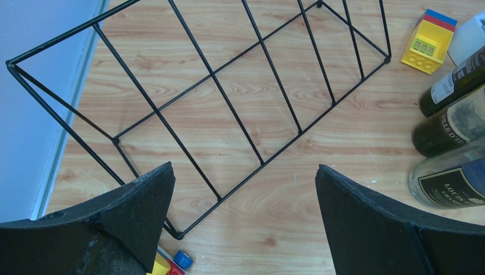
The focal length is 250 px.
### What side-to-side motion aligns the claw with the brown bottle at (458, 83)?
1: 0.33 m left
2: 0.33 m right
2

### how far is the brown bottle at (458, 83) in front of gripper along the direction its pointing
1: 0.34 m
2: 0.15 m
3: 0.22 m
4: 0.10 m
3

